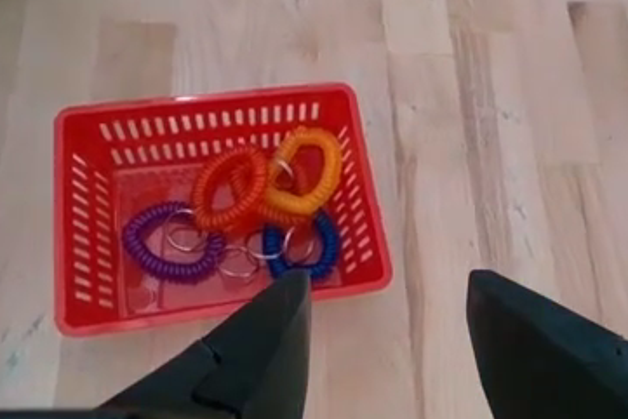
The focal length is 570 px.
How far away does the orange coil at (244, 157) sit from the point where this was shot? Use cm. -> approx. 32.1 cm
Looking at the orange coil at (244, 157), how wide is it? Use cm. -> approx. 4.2 cm
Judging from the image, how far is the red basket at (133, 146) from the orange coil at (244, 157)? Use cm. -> approx. 6.1 cm
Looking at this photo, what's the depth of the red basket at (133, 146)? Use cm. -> approx. 31.0 cm
